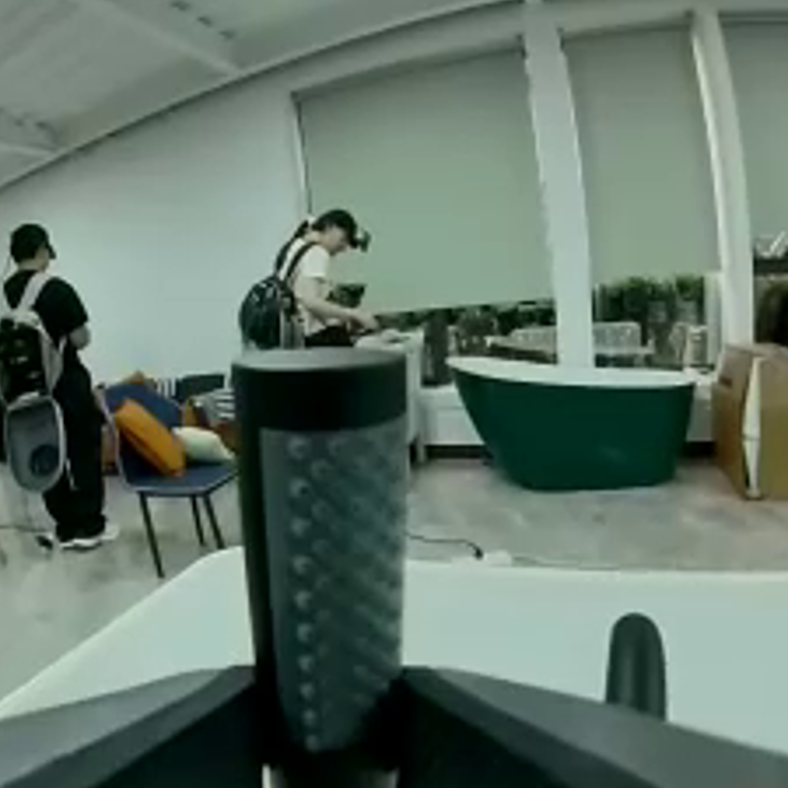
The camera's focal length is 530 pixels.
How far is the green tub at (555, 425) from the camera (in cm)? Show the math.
True size ~ 101.0 cm
Edge pixels: (473, 421), (683, 436)
Size in pixels = sqrt((683 - 473)**2 + (436 - 421)**2) = 211 px
Distance from the camera = focal length * true size / size in pixels = 530 * 101.0 / 211 = 253.7 cm
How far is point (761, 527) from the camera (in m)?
1.748
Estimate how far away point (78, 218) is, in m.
3.869
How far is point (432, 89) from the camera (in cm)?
289.6
